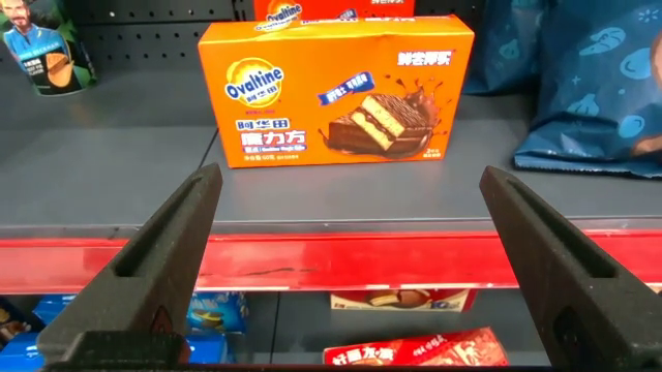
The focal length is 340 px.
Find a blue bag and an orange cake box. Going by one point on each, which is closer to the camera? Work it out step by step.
Blue bag: at (504, 71), depth ≈ 35.7 cm
Orange cake box: at (334, 89), depth ≈ 23.7 cm
Comparison: 23.7 < 35.7
Closer: orange cake box
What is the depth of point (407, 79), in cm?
23.4
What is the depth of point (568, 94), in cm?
25.7
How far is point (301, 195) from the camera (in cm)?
25.1
